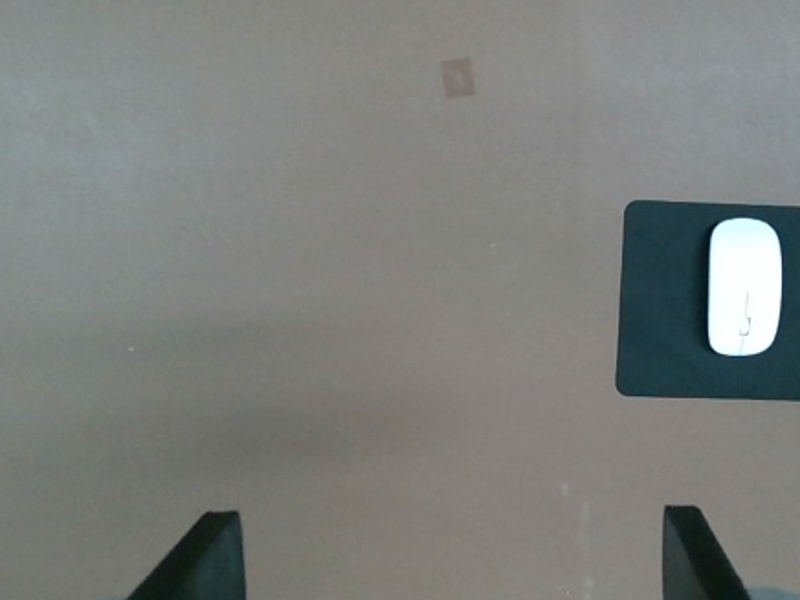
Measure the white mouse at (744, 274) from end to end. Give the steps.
True size ≈ 11.2 cm
Edges: (744, 219), (744, 355)
Apparent size = 355 − 219 = 136 px
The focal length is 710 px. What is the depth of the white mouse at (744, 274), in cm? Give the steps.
Depth = focal length × true size ÷ apparent size = 710 × 11.2 ÷ 136 = 58.5 cm
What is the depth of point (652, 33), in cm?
57.0
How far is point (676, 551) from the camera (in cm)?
13.9
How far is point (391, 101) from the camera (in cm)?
57.0
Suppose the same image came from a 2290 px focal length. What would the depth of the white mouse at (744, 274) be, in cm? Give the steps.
Depth = focal length × true size ÷ apparent size = 2290 × 11.2 ÷ 136 = 188.6 cm
